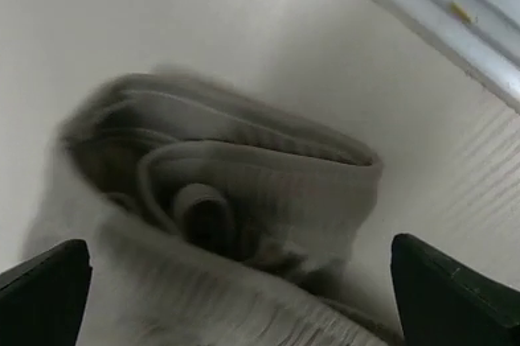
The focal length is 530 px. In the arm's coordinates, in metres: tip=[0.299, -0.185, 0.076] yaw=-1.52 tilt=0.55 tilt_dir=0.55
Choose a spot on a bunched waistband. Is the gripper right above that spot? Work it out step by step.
Bunched waistband: pixel (228, 190)
Going straight down, the gripper lands at: (273, 194)
Gap right in the picture ≈ -0.017 m
Gap up in the picture ≈ -0.001 m
Picture right, in the arm's axes = (cos(yaw), sin(yaw)) = (cos(-1.52), sin(-1.52)) = (0.051, -0.999)
Picture up, in the arm's axes = (-sin(yaw), cos(yaw)) = (0.999, 0.051)
Move = gap right * picture right + gap up * picture up = -0.017 * (0.051, -0.999) + (-0.001) * (0.999, 0.051) = (-0.002, 0.017) m
Target = tip + move = (0.299, -0.185) + (-0.002, 0.017) = (0.297, -0.168) m
Distance to move = sqrt((-0.002)^2 + 0.017^2) = 0.017 m
Lined up (within 0.02 m)? 0.017 < 0.02, so yes
